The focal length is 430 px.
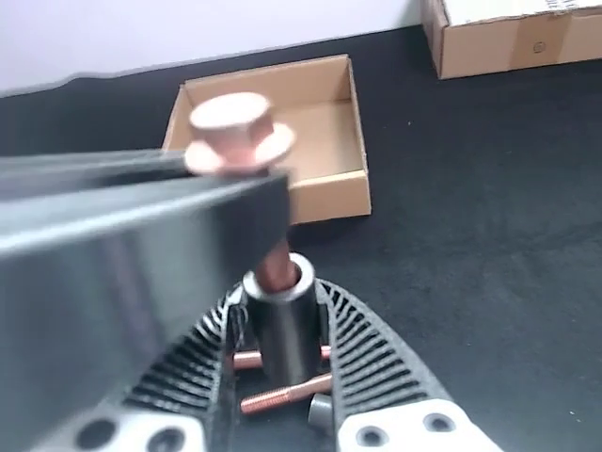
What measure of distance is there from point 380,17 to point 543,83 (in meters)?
0.186

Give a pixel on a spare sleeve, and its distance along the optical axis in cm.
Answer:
[320, 411], 23.9 cm

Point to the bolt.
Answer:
(235, 134)

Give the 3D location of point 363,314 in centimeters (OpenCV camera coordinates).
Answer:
(1.7, 2.5, 11.1)

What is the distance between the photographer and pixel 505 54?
37.8 centimetres

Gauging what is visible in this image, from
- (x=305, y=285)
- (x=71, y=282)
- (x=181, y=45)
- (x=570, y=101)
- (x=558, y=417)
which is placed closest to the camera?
(x=71, y=282)

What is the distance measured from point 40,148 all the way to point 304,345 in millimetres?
454

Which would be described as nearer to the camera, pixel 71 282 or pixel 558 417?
pixel 71 282

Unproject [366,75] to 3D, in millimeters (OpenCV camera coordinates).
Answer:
(69, -143, 428)

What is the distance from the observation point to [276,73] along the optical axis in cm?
37.8

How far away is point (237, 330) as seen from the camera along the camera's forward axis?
0.113 metres

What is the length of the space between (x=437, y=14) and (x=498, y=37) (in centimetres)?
5.5

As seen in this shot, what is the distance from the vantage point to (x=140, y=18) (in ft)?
1.518

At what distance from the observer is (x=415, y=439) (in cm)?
7.3

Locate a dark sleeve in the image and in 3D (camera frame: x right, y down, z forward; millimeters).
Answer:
[282, 320], at (-4, 28, 117)

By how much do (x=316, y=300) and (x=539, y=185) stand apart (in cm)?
25.3

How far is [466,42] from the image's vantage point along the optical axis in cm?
37.0

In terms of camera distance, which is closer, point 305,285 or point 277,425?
point 305,285

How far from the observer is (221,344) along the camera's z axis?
0.326 ft

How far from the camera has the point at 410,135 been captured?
0.365m
